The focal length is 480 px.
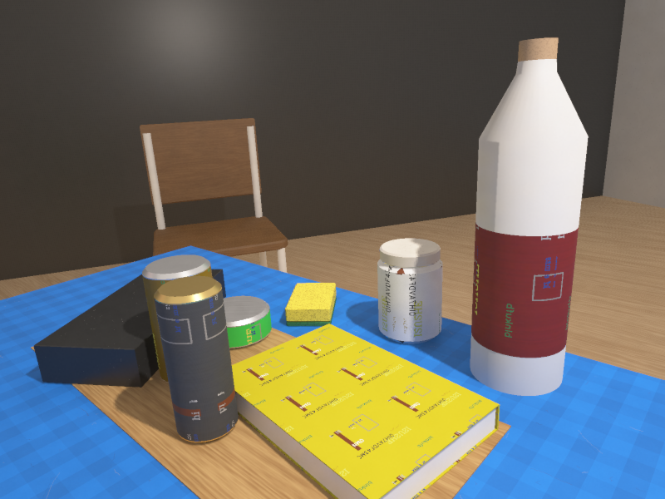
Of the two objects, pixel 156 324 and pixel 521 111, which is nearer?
pixel 521 111

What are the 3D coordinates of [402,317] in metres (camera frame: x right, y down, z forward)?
(0.079, 0.076, 0.542)

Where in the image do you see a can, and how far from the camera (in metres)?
(197, 357), 0.381 metres

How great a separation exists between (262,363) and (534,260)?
0.271m

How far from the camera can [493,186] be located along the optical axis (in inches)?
16.33

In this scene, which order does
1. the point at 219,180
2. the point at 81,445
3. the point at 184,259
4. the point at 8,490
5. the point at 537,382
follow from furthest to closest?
the point at 219,180
the point at 184,259
the point at 537,382
the point at 81,445
the point at 8,490

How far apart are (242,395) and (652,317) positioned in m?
2.059

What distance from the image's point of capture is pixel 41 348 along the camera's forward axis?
50.0 cm

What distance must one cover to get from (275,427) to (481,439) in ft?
0.553

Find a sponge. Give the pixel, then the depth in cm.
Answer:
[311, 304], 61.2 cm

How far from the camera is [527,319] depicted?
0.429 meters

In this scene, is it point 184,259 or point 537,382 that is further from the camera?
point 184,259

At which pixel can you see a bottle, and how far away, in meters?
[527, 229], 0.405 meters

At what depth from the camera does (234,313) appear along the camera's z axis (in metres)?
0.574

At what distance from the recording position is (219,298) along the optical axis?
0.387 meters

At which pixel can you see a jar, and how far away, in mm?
(410, 290), 530 mm

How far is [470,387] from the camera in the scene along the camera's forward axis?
0.469 m

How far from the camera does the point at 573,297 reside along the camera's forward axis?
2.177 m

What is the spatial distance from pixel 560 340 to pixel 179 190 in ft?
5.411

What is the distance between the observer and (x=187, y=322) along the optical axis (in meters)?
0.371

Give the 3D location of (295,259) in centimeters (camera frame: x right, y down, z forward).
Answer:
(-22.1, 6.2, 288.4)
